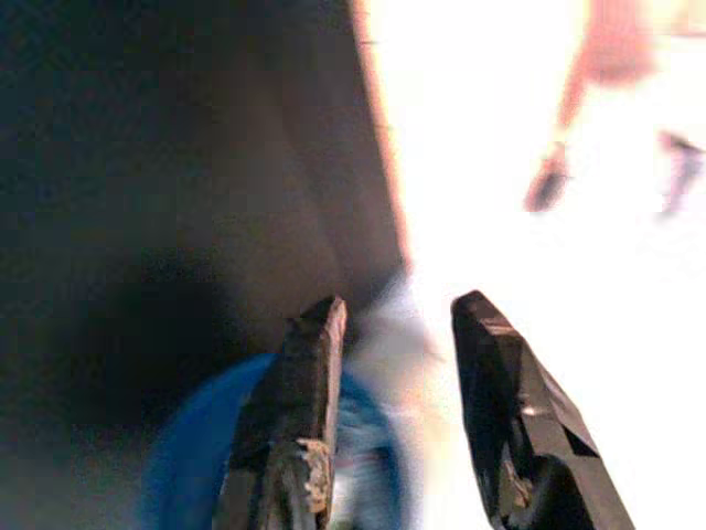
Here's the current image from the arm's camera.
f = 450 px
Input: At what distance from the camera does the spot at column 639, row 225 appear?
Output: 0.859 m
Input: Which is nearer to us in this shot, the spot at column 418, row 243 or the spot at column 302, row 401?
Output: The spot at column 302, row 401
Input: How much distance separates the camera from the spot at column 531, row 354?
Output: 0.079 m
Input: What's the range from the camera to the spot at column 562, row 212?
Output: 0.913 m
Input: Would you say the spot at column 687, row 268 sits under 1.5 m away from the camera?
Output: Yep
